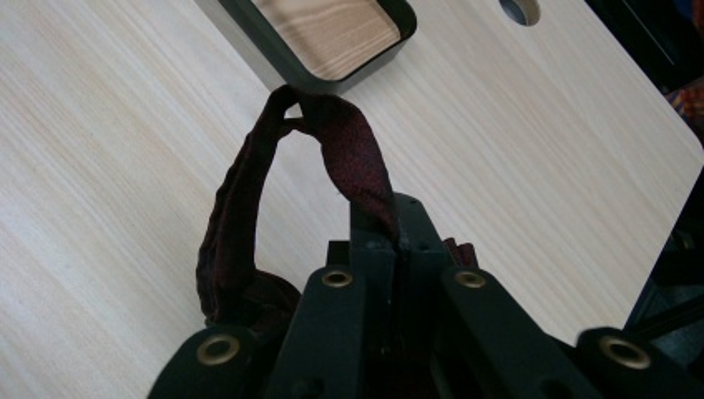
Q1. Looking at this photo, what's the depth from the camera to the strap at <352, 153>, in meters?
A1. 0.092

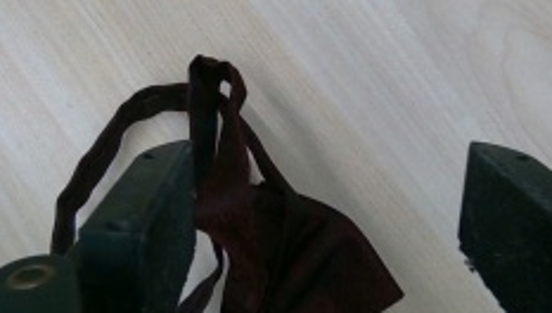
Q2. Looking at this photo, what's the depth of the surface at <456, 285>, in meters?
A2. 0.174

